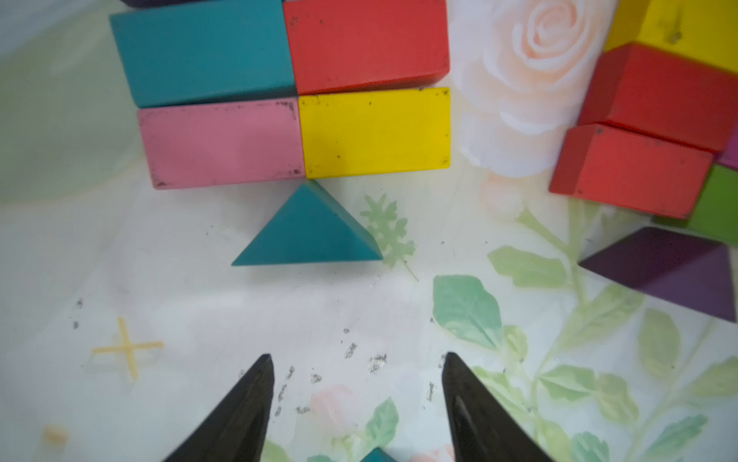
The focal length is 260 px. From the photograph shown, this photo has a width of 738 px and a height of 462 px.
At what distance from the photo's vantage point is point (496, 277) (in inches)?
5.37

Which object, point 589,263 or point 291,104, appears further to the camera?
point 589,263

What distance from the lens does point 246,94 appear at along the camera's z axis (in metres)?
0.099

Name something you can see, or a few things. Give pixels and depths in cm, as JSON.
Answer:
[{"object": "yellow brick", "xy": [376, 132], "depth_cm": 10.4}, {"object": "pink brick", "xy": [221, 141], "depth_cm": 10.0}, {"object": "teal triangle", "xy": [306, 232], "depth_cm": 9.5}]

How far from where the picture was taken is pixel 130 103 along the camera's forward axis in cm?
10.9

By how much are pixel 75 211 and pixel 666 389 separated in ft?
1.095

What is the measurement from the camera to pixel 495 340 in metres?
0.144

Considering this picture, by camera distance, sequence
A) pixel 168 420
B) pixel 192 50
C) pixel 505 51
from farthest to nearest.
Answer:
pixel 168 420
pixel 505 51
pixel 192 50

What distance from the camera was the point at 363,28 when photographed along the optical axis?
0.096 m

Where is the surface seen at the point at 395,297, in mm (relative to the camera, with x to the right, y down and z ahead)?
(18, 36, 134)

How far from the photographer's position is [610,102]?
4.34 inches

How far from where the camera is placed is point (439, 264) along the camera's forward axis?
13.3 cm

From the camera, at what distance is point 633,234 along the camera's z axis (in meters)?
0.135

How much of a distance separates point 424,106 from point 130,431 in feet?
0.695

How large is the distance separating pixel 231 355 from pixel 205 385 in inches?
0.87

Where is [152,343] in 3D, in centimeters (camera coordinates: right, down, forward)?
(-10.5, 5.6, 12.9)

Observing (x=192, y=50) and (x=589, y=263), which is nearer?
(x=192, y=50)

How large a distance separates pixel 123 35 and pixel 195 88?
0.090ft
